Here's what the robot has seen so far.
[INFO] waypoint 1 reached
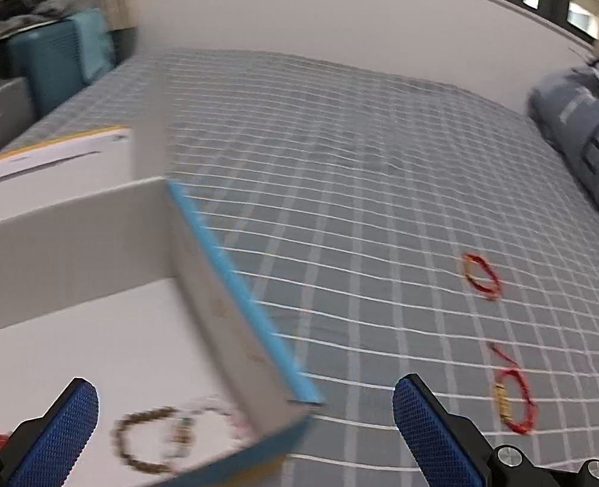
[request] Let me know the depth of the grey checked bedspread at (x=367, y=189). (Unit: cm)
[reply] 60.2
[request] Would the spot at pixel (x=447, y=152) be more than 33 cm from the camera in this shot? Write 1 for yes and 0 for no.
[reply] 1
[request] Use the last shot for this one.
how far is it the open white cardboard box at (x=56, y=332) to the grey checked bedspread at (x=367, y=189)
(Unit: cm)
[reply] 49.7
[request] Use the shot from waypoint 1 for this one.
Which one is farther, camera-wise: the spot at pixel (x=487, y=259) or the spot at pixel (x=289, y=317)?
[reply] spot at pixel (x=487, y=259)
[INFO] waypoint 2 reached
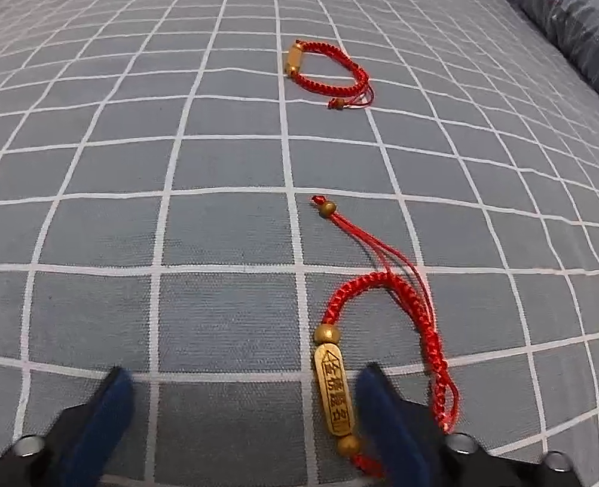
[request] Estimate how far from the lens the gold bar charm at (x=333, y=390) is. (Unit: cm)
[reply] 10.4
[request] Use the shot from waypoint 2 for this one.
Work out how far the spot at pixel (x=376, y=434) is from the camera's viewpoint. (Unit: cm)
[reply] 8.9
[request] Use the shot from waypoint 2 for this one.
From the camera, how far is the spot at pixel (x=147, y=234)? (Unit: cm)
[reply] 12.7
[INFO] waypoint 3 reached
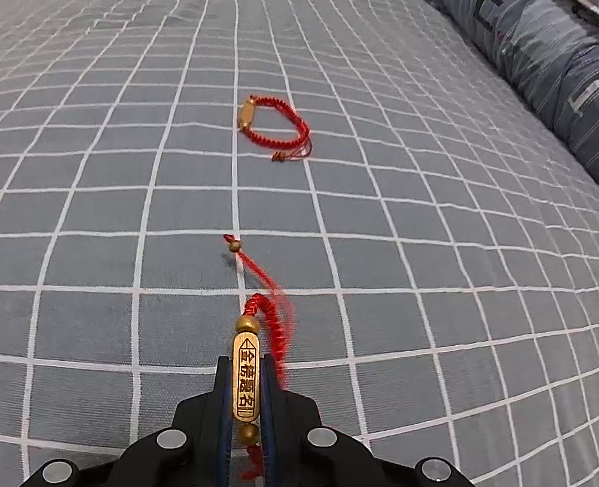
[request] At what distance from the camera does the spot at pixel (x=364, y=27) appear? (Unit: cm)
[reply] 58.4
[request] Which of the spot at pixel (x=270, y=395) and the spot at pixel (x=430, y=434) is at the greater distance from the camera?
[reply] spot at pixel (x=430, y=434)
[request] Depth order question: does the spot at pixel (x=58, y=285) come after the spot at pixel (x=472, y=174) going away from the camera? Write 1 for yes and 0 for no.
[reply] 0
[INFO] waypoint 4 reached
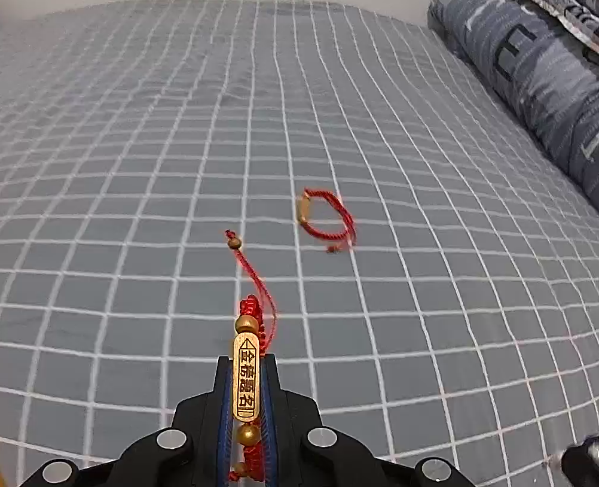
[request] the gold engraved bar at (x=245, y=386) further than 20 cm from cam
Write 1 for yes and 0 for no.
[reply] 0
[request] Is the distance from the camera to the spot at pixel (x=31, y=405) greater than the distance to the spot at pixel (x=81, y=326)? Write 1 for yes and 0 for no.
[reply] 0
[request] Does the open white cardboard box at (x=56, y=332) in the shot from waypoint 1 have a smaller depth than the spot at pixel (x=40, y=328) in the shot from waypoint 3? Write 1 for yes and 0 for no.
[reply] 0
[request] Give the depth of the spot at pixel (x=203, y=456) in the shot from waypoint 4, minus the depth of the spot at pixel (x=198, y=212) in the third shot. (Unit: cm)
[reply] -12.9
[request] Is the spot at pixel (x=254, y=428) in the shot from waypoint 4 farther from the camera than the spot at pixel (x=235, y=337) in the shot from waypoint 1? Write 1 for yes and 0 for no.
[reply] 0
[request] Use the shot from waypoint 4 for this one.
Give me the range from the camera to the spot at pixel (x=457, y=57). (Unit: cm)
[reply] 89.2
